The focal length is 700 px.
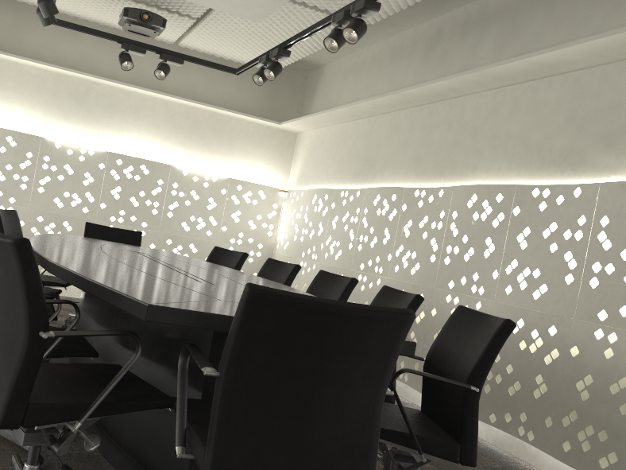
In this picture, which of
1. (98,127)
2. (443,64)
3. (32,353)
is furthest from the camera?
(98,127)

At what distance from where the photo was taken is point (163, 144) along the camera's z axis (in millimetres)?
6830

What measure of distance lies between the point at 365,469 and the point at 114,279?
924mm

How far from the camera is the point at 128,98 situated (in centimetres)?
668

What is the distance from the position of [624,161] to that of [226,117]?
446cm

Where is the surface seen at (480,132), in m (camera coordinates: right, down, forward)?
(1.04, -0.63, 4.43)

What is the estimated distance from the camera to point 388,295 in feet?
10.1

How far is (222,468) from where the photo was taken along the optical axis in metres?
1.50

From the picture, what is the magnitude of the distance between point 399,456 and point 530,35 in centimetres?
287

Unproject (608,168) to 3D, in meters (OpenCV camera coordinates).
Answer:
(1.41, -0.31, 3.43)

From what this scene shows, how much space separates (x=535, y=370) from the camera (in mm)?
3517

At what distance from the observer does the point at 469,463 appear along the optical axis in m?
2.06

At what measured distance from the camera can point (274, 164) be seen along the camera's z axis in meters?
7.29

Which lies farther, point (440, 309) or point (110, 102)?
point (110, 102)

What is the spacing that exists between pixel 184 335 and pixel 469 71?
2.73 meters

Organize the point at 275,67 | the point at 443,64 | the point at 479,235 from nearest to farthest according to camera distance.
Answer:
the point at 479,235, the point at 275,67, the point at 443,64

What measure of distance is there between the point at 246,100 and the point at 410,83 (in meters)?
2.27

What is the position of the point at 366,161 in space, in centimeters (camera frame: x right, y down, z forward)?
(44, -60, 579)

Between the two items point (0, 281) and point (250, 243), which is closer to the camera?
point (0, 281)

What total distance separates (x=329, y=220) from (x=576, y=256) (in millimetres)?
2902

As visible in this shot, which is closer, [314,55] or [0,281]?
[0,281]

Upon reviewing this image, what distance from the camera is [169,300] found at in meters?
1.78

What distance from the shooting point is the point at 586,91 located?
3.66m
